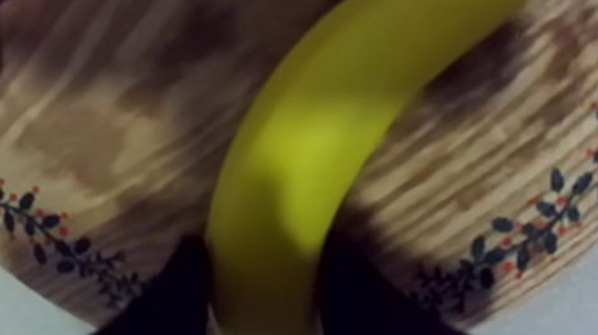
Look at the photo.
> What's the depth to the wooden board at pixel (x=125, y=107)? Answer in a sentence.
The wooden board at pixel (x=125, y=107) has a depth from the camera of 6.1 in.
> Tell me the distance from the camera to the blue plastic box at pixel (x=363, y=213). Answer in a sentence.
I don't see the blue plastic box anywhere in the frame.
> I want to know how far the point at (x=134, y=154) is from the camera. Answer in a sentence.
The distance between the lens and the point at (x=134, y=154) is 6.3 in.
